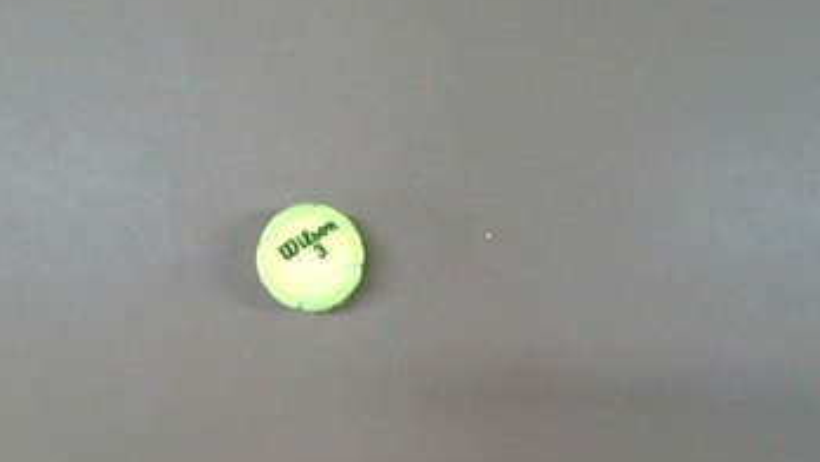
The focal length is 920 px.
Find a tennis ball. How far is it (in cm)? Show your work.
Location: (309, 258)
Edges: (253, 258), (366, 258)
Apparent size = 366 - 253 = 113 px
Real size ~ 7.2 cm
Distance = focal length * real size / apparent size = 920 * 7.2 / 113 = 58.6 cm
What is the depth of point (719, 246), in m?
0.632
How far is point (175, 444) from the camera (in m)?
0.641
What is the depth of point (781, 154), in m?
0.626
